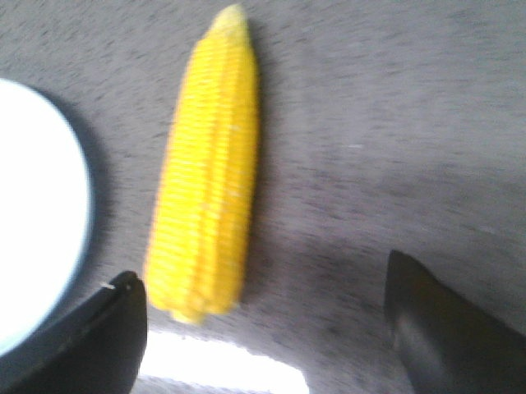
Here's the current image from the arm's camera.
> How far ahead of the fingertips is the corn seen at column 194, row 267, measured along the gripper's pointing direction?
2.5 inches from the fingertips.
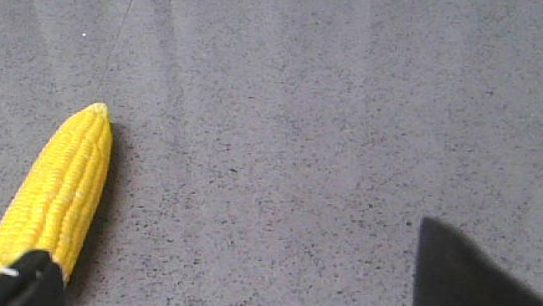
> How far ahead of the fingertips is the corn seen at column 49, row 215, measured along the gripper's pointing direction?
8.1 inches from the fingertips.
